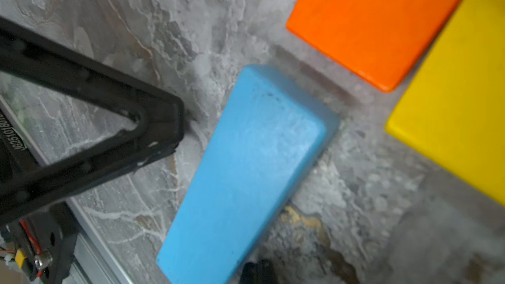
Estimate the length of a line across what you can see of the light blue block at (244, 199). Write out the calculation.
Physical size: about 2.7 cm
Endpoints: (198, 167), (272, 218)
Size in the image = sqrt((272 - 198)^2 + (218 - 167)^2) = 90 px
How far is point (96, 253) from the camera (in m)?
0.162
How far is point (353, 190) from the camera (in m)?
0.075
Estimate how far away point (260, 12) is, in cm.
8.2
